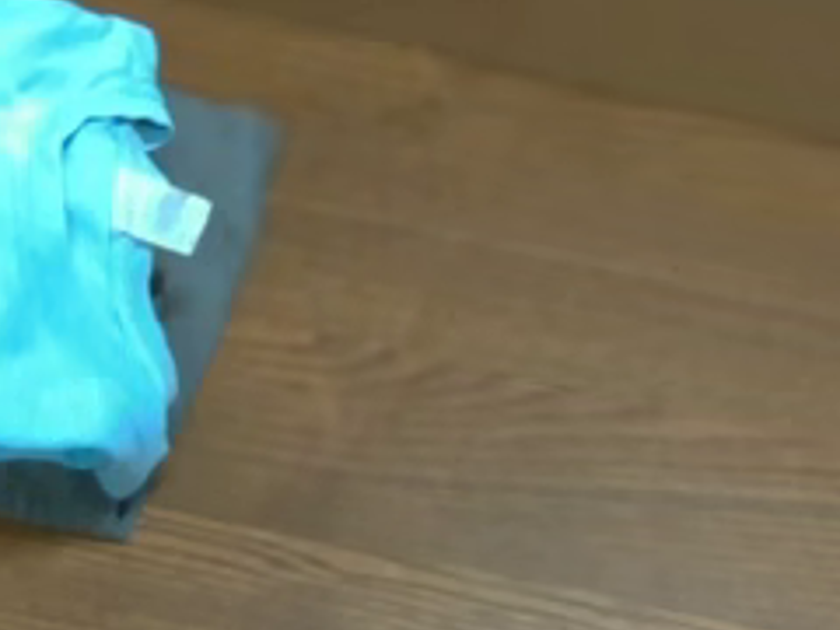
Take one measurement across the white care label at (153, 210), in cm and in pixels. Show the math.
Physical size ≈ 4.0 cm
Edges: (116, 195), (200, 230)
Apparent size = √((200 − 116)² + (230 − 195)²) = 91 px
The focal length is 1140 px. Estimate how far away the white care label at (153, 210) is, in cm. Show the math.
Distance = focal length × physical size / apparent size = 1140 × 4.0 / 91 = 50.1 cm
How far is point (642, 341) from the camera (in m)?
0.627
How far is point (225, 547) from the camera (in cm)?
51.8
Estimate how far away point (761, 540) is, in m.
0.565
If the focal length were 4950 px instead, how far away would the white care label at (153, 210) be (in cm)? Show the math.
Distance = focal length × physical size / apparent size = 4950 × 4.0 / 91 = 217.6 cm
